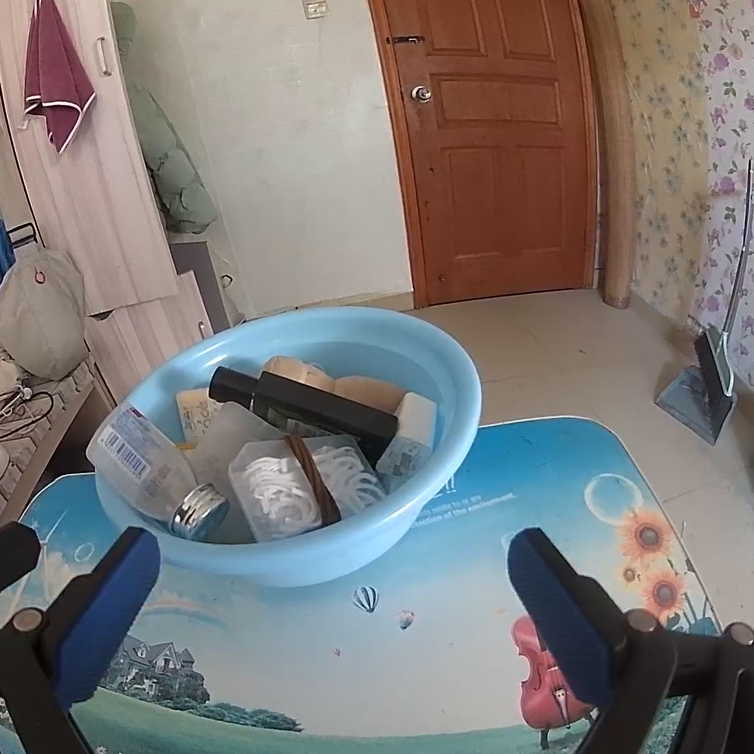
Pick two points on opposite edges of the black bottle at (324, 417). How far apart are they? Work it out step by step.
True span: about 11.7 cm
Edge pixels: (214, 373), (389, 443)
Span in the image = sqrt((389 - 214)^2 + (443 - 373)^2) = 188 px
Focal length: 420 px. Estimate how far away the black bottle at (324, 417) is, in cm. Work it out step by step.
Depth = focal length * true span / span in the image = 420 * 11.7 / 188 = 26.1 cm
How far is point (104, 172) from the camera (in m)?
0.697
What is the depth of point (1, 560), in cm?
9.7
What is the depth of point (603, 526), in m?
0.239
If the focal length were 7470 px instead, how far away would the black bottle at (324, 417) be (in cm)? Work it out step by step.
Depth = focal length * true span / span in the image = 7470 * 11.7 / 188 = 464.9 cm
